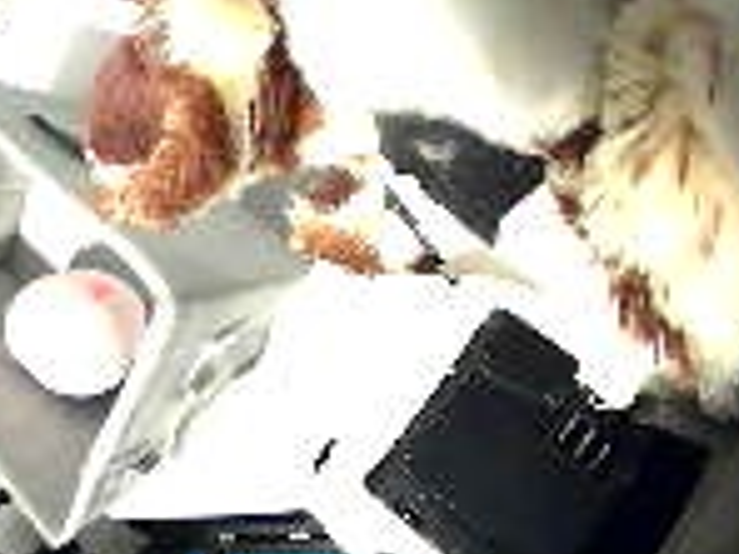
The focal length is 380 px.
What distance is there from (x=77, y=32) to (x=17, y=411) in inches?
15.85

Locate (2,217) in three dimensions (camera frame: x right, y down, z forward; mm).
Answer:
(-380, -86, 279)

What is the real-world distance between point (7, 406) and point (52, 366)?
74 mm

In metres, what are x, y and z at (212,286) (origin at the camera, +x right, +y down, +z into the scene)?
(-0.062, 0.003, 0.143)

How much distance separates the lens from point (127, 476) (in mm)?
188

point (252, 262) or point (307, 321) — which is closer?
point (252, 262)

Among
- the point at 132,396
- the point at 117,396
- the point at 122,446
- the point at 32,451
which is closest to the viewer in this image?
the point at 132,396

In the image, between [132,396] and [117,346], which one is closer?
[132,396]

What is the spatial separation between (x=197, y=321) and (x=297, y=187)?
6.06 inches

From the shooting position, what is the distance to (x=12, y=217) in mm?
293

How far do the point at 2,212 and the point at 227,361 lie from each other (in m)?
0.325

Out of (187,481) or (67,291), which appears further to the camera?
(187,481)

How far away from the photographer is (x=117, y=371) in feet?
0.795

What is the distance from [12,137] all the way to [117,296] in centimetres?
14.4

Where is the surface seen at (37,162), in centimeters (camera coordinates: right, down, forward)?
(-14.7, -6.3, 12.9)

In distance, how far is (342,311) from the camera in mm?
272

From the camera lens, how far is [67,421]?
0.769 feet

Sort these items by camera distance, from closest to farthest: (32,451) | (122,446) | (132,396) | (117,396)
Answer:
(132,396) → (122,446) → (32,451) → (117,396)

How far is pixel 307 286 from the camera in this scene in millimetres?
275

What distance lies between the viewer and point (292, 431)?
0.286 metres

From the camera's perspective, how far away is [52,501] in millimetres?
172

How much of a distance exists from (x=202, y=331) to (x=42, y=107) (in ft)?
0.787

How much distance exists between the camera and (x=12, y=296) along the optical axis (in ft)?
0.943
